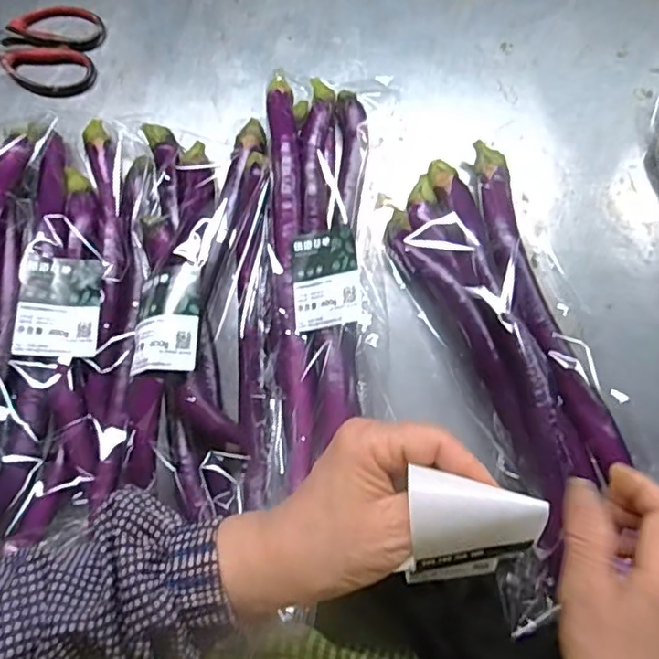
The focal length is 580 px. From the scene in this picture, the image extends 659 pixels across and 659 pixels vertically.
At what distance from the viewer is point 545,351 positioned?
18.85 inches

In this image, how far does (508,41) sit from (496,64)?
30 millimetres

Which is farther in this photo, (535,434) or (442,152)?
(442,152)

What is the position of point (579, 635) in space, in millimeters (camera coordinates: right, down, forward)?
(132, 157, 327)

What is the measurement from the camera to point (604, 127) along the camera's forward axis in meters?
0.56

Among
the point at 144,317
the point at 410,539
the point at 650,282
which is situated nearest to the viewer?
the point at 410,539

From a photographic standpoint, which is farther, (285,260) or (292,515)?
(285,260)

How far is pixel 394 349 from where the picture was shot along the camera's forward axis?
0.54 metres

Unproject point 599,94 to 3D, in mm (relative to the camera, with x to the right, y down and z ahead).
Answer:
(277, -243, 568)

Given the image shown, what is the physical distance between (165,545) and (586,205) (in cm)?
47.6

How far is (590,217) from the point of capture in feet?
1.82

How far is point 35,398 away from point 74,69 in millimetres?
332

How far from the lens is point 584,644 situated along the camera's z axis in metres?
0.32

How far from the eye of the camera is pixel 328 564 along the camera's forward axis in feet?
0.95

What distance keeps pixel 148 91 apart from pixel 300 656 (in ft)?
1.68

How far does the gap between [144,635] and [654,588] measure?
25.6 centimetres

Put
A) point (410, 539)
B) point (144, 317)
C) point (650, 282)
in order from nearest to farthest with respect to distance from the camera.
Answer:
point (410, 539) → point (144, 317) → point (650, 282)

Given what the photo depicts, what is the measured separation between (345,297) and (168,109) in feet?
0.92

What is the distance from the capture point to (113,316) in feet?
1.63

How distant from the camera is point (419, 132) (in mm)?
562

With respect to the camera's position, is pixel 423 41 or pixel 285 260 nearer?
pixel 285 260

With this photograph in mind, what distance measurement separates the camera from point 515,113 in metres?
0.56

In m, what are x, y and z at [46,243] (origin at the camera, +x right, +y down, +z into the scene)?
(-0.237, -0.076, 0.487)
